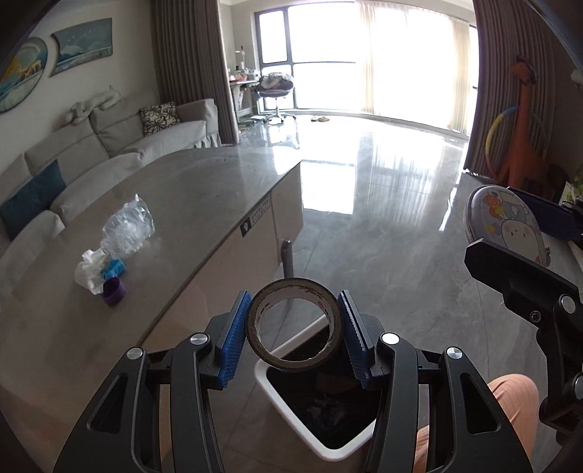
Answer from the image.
depth of point 328,107 ... 3.33 metres
the open white trash bin range from camera ... 0.25 metres
